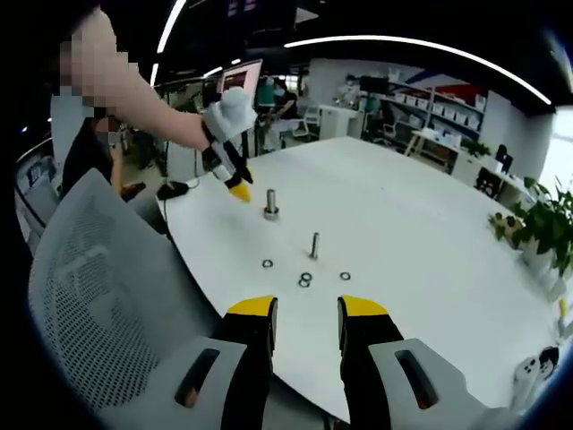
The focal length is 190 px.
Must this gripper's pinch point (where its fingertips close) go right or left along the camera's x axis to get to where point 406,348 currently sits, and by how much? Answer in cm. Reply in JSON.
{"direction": "right", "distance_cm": 2.9}

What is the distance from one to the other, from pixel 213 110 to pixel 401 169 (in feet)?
2.644

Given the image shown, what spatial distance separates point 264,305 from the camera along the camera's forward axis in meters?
0.093

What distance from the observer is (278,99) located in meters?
2.033

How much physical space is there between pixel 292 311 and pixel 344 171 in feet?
1.822

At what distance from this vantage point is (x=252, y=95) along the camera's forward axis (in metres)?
0.654

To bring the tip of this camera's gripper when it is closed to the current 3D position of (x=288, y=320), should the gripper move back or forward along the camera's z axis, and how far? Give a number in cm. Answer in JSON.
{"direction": "forward", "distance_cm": 11.4}

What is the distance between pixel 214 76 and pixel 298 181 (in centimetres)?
597.4

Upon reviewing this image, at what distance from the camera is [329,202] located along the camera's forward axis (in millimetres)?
502

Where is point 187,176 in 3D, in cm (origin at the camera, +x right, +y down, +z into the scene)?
(-133.5, -44.9, 195.1)

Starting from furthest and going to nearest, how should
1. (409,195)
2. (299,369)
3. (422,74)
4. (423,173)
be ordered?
(422,74) > (423,173) > (409,195) > (299,369)

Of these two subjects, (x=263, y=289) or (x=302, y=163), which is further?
(x=302, y=163)

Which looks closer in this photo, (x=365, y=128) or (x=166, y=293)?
(x=166, y=293)

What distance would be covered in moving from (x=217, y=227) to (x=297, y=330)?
28.2 cm

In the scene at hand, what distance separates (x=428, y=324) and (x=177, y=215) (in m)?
0.598

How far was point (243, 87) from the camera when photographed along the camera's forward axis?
2.200ft

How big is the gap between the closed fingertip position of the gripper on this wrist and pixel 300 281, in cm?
18.1

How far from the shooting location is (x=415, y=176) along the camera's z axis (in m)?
0.728

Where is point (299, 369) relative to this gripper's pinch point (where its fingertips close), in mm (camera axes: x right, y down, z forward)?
(-11, 144, 53)

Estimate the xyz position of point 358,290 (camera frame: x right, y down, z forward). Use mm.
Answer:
(99, 128, 286)

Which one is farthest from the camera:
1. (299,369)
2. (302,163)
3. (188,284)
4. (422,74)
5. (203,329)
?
(422,74)

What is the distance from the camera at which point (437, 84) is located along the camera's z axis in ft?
9.539

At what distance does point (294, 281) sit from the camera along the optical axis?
11.76 inches

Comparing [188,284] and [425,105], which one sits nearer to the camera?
[188,284]

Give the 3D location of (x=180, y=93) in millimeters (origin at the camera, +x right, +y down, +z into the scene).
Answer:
(-3540, -3575, 3952)

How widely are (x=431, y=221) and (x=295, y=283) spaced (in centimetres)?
42.9

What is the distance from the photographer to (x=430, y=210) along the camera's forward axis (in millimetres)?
496
